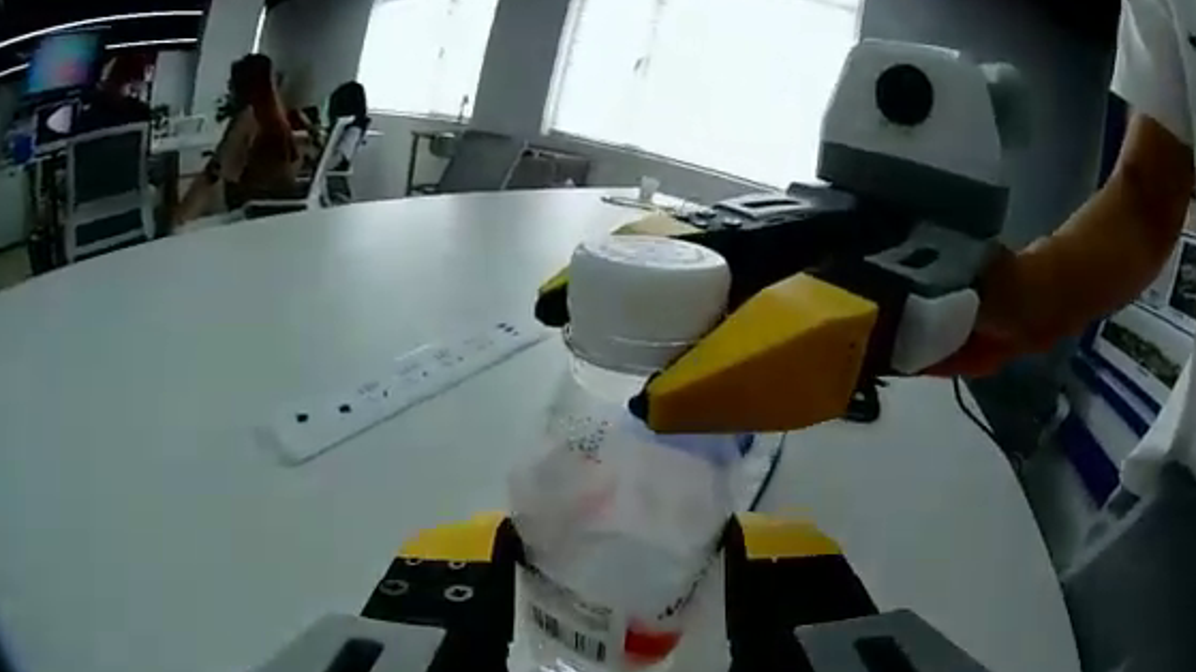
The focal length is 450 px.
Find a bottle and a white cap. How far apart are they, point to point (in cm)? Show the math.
Bottle: pixel (623, 506), depth ≈ 9.0 cm
White cap: pixel (647, 296), depth ≈ 8.0 cm
Gap in the image plane ≈ 4.4 cm
Depth gap = 9.0 − 8.0 = 1.0 cm
Distance = √(gap in the image plane² + depth gap²) = √(4.4² + 1.0²) = 4.5 cm
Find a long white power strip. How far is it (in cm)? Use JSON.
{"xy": [315, 424], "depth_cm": 25.0}
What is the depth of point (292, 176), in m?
1.43
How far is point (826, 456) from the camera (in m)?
0.36
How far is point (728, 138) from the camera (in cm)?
232.0
